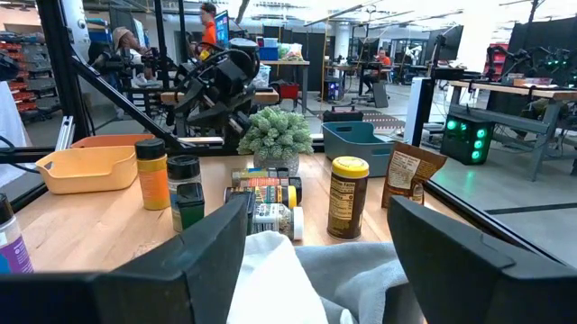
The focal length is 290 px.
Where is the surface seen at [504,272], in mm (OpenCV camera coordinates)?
(42, 21, 56)

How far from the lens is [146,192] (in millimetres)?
448

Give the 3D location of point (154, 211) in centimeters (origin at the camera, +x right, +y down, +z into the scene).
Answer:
(-20.0, 7.6, 43.9)

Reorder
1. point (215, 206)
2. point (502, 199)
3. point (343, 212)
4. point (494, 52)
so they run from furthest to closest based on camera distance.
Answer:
point (494, 52)
point (502, 199)
point (215, 206)
point (343, 212)

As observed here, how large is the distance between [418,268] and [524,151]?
14.364 feet

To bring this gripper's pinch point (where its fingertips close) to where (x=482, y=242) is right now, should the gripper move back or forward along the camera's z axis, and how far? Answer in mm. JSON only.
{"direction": "back", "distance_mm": 41}

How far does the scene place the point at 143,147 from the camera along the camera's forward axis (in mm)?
454

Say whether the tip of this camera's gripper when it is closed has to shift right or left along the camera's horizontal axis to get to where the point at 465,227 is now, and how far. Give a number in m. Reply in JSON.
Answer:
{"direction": "right", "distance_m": 0.037}

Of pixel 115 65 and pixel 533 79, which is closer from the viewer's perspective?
pixel 115 65

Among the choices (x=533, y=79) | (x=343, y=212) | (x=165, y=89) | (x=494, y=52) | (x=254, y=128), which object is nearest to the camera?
(x=343, y=212)

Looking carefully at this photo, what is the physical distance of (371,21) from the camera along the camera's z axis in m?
4.277

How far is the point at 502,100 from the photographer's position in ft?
10.667

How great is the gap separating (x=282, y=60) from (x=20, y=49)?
2949mm

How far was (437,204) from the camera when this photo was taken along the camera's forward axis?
51.5 centimetres

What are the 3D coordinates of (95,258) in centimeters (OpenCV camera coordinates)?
(-22.2, 11.3, 33.5)

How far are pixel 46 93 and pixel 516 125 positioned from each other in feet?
17.380

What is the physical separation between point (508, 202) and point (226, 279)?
109.34 inches

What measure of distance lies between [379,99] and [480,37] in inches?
54.37

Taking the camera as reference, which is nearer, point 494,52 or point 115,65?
point 115,65

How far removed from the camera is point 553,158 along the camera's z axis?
10.415 ft

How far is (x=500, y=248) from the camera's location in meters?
0.065

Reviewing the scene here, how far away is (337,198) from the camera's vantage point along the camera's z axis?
396mm

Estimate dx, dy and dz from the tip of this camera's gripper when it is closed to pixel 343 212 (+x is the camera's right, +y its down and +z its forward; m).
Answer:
(0.066, 0.051, 0.286)

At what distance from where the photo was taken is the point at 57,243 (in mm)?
360

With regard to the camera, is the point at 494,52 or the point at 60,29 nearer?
the point at 60,29

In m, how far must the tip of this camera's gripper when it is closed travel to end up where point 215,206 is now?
0.370

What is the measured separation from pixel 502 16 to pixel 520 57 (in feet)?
2.496
